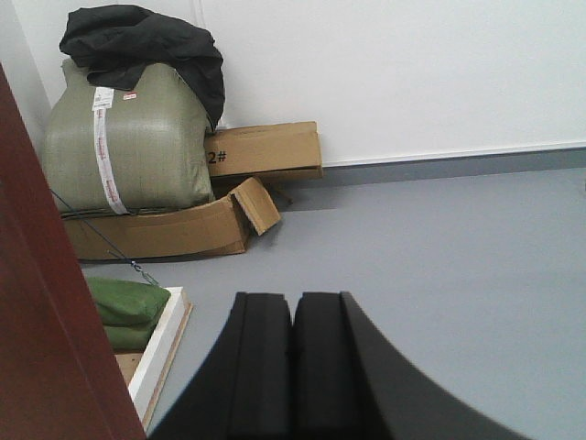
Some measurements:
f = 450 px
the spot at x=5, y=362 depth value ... 41.7 cm.
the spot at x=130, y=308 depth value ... 131.5 cm.
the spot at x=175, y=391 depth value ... 124.3 cm.
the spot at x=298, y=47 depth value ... 195.8 cm.
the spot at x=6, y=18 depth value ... 191.7 cm.
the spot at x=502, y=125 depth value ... 205.9 cm.
